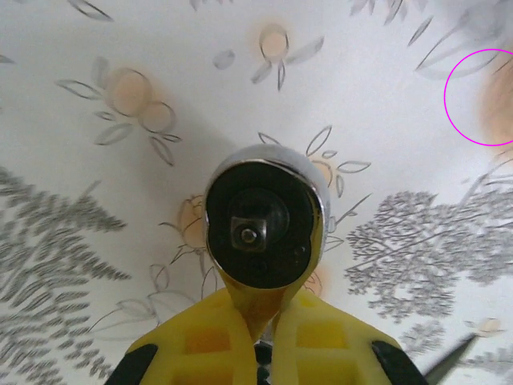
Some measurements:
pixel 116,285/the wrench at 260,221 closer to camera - the wrench at 260,221
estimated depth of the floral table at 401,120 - 9.7 centimetres
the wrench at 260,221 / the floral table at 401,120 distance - 6.4 centimetres
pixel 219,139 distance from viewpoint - 9.4 centimetres
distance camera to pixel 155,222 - 10.1 centimetres
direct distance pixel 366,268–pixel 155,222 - 7.6 centimetres
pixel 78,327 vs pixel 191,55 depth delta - 2.5 centimetres
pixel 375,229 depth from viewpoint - 10.9 centimetres
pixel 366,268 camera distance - 11.4 centimetres
